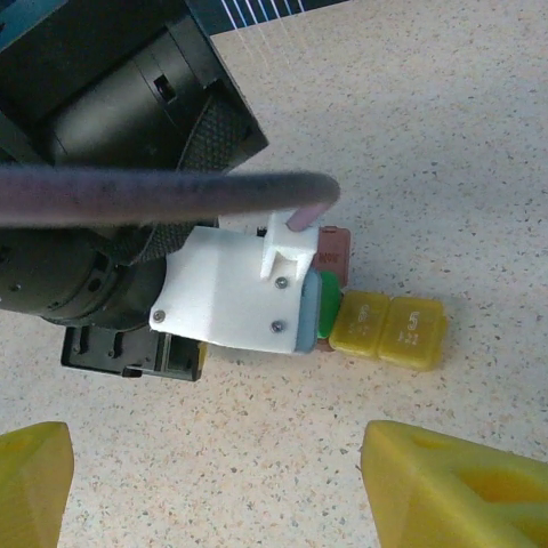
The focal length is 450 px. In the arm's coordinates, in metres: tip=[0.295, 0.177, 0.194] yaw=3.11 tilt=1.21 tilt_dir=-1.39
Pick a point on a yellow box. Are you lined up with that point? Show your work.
Yellow box: at (393, 332)
Spot straight below the gripper: below the image
Gap right in the image ≈ 0.030 m
Gap up in the image ≈ 0.106 m
Image right, in the arm's axes = (cos(yaw), sin(yaw)) = (cos(3.11), sin(3.11)) = (-1.000, 0.032)
Image up, in the arm's axes = (-sin(yaw), cos(yaw)) = (-0.032, -1.000)
Move = gap right · image right + gap up · image up = 0.030 · (-1.000, 0.032) + 0.106 · (-0.032, -1.000) = (-0.033, -0.105) m
Goal = tip + move = (0.295, 0.177) + (-0.033, -0.105) = (0.262, 0.072) m
Length of the move = √((-0.033)² + (-0.105)²) = 0.110 m
Lined up (within 0.02 m)? 0.110 ≥ 0.02, so no
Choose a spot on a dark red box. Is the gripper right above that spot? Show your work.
Dark red box: at (335, 244)
Spot straight below the gripper: below the image
Gap right in the image ≈ 0.013 m
Gap up in the image ≈ 0.168 m
Image right, in the arm's axes = (cos(yaw), sin(yaw)) = (cos(3.11), sin(3.11)) = (-1.000, 0.032)
Image up, in the arm's axes = (-sin(yaw), cos(yaw)) = (-0.032, -1.000)
Move = gap right · image right + gap up · image up = 0.013 · (-1.000, 0.032) + 0.168 · (-0.032, -1.000) = (-0.018, -0.168) m
Goal = tip + move = (0.295, 0.177) + (-0.018, -0.168) = (0.277, 0.009) m
Length of the move = √((-0.018)² + (-0.168)²) = 0.169 m
Lined up (within 0.02 m)? 0.169 ≥ 0.02, so no
